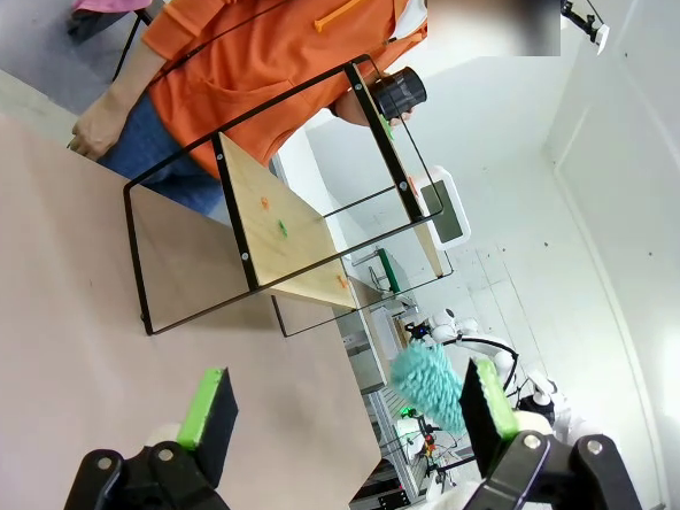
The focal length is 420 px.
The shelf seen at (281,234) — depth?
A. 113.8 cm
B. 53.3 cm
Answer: B
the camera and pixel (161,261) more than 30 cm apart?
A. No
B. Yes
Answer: B
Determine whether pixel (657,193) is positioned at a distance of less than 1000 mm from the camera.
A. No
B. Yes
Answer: A
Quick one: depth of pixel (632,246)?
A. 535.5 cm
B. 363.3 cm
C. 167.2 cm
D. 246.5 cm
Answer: D
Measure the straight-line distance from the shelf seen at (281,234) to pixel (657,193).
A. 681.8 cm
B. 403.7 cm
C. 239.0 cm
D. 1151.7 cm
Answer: C
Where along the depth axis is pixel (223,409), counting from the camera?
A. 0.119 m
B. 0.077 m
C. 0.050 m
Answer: A
